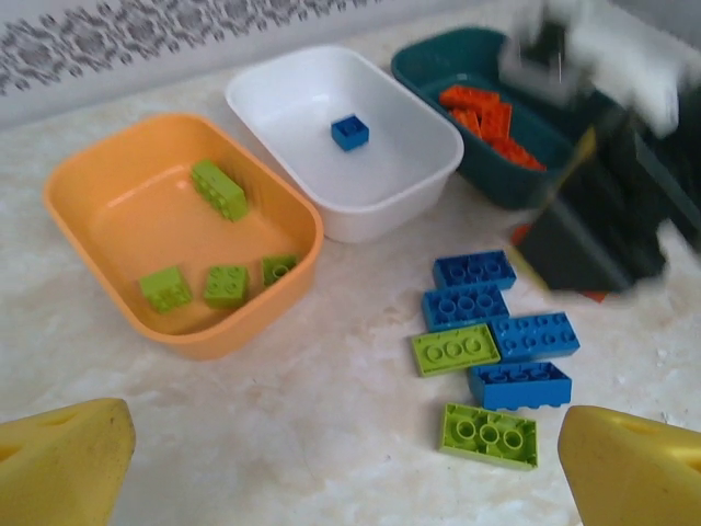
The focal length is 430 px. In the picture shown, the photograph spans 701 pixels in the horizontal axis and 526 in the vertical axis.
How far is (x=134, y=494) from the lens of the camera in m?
0.293

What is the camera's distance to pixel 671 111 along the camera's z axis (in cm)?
17.1

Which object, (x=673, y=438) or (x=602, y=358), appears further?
(x=602, y=358)

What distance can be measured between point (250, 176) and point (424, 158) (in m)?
0.183

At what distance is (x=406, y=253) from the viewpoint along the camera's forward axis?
1.339 feet

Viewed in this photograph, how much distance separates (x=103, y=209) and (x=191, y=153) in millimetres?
103

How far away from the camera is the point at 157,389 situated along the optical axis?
1.099 ft

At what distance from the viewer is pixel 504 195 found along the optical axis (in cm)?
41.9

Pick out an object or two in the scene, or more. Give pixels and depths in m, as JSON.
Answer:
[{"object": "orange tub", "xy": [77, 197], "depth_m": 0.398}, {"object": "white tub", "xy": [262, 93], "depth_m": 0.479}, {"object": "dark teal tub", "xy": [422, 59], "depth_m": 0.515}]

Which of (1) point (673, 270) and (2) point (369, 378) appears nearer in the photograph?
(2) point (369, 378)

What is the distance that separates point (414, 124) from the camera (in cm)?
44.9

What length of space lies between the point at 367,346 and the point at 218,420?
0.420 ft

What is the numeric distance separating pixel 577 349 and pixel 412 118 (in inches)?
10.66

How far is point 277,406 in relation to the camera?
0.327 metres

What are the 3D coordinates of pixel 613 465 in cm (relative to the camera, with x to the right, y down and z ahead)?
(5.0, 3.7, 7.9)

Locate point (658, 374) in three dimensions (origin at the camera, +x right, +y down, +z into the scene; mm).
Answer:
(251, 85, 339)

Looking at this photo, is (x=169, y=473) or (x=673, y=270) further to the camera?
(x=673, y=270)

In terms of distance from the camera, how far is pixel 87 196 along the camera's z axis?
40.7cm
